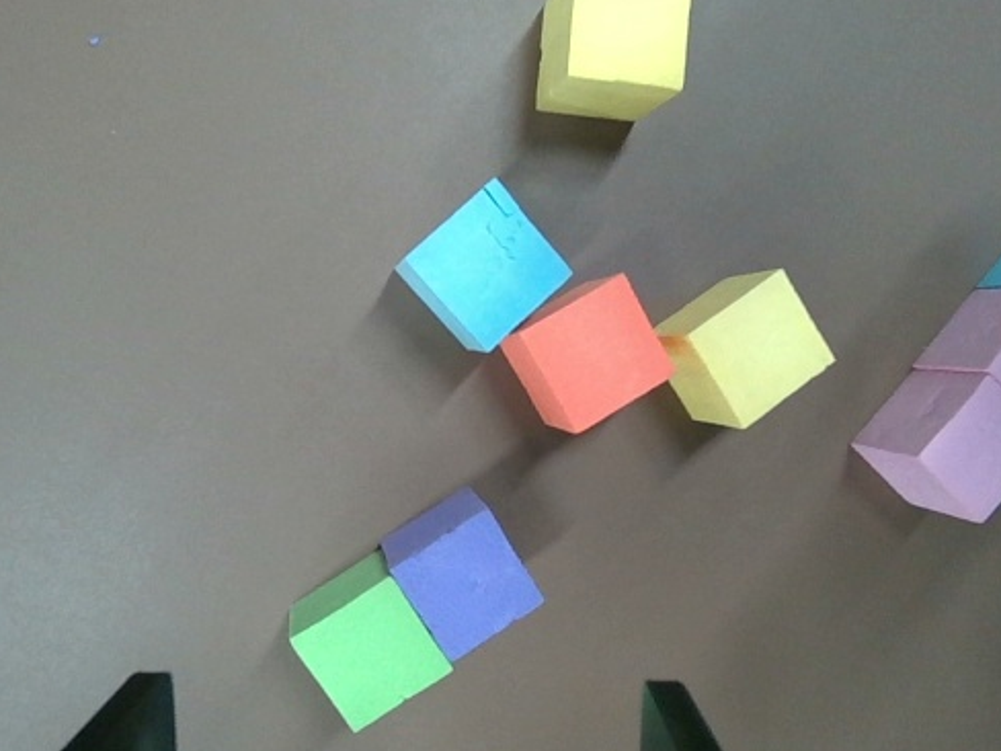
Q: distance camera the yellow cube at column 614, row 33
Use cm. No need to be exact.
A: Along the camera's viewing axis, the yellow cube at column 614, row 33 is 38cm out.
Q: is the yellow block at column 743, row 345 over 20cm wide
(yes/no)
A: no
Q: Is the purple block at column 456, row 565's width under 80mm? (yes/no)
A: yes
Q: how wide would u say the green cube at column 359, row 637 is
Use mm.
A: A gripper closing on the green cube at column 359, row 637 needs an opening of about 58mm.
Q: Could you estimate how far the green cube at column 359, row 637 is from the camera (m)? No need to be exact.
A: The green cube at column 359, row 637 lies at roughly 0.40m from the camera.
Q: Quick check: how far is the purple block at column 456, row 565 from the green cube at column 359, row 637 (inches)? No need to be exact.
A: The straight-line distance between the purple block at column 456, row 565 and the green cube at column 359, row 637 is 2in.
